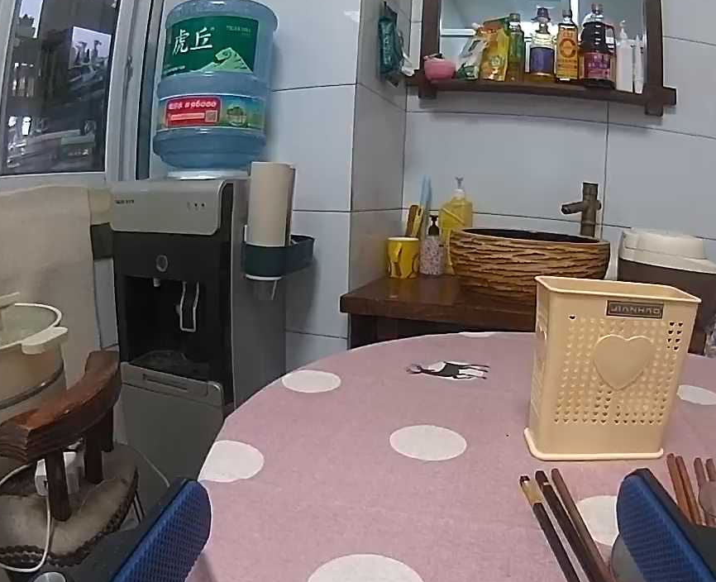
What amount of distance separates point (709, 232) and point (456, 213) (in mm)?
751

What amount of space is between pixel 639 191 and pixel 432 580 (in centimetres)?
132.4

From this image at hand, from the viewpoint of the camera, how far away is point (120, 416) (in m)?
1.124

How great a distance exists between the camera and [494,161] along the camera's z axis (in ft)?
4.574

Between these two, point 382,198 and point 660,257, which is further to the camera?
point 382,198

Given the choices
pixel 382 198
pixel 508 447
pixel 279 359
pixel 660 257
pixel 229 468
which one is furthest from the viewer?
pixel 382 198

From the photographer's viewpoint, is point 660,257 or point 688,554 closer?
point 688,554

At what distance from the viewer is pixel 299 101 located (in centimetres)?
114.5

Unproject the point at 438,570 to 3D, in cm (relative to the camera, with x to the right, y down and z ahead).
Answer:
(4.7, 17.2, 27.6)

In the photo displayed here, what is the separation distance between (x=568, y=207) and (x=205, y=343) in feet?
3.044

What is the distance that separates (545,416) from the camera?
1.331ft

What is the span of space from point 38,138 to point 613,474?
1210 mm

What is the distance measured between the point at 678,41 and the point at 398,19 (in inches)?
32.19

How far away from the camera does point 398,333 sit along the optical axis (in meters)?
1.116

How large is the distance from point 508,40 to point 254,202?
33.08 inches

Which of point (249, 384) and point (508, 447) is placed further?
point (249, 384)

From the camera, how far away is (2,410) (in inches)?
18.36

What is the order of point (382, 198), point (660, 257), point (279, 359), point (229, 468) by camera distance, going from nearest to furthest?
point (229, 468)
point (660, 257)
point (279, 359)
point (382, 198)

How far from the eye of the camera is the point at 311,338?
1.239 metres

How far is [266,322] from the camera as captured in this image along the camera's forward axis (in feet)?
3.775

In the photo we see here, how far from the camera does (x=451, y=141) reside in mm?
1428

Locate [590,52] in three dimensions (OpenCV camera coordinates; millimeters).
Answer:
(595, -650, 1140)

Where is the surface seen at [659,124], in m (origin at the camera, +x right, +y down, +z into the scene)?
(0.836, -0.495, 1.202)
